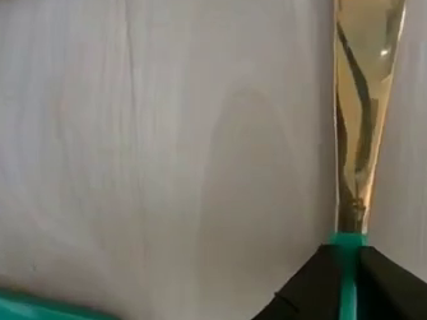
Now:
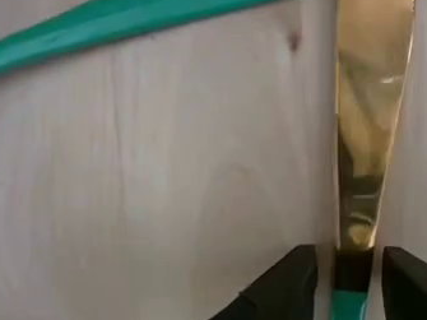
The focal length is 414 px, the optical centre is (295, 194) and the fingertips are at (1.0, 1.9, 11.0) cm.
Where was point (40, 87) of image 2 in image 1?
out of view
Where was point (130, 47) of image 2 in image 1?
out of view
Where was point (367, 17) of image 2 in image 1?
out of view
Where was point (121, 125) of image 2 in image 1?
[134, 42]
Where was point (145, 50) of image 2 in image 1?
out of view
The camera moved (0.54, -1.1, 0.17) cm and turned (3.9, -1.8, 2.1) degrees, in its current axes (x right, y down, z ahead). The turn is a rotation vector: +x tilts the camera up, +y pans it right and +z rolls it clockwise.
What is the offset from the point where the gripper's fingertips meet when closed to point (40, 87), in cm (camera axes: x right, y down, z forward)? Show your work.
In image 1: out of view, so can't triangulate
Depth ≈ 9.3 cm
Right of the camera = (x - centre x) · depth / focal length = (40 - 295) · 9.3 / 414 = -5.7 cm
Down from the camera = (y - centre y) · depth / focal length = (87 - 194) · 9.3 / 414 = -2.4 cm
From the fingertips = (right, down, depth) - fingertips = (-5.7, -2.4, 9.3) - (1.0, 1.9, 11.0) = (-6.7, -4.3, -1.7) cm
Is that point where the fingertips would close? no
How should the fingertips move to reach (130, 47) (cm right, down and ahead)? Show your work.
In image 1: out of view, so can't triangulate
Depth ≈ 9.4 cm
Right of the camera = (x - centre x) · depth / focal length = (130 - 295) · 9.4 / 414 = -3.7 cm
Down from the camera = (y - centre y) · depth / focal length = (47 - 194) · 9.4 / 414 = -3.3 cm
From the fingertips = (right, down, depth) - fingertips = (-3.7, -3.3, 9.4) - (1.0, 1.9, 11.0) = (-4.7, -5.2, -1.6) cm
Is that point where the fingertips would close? no
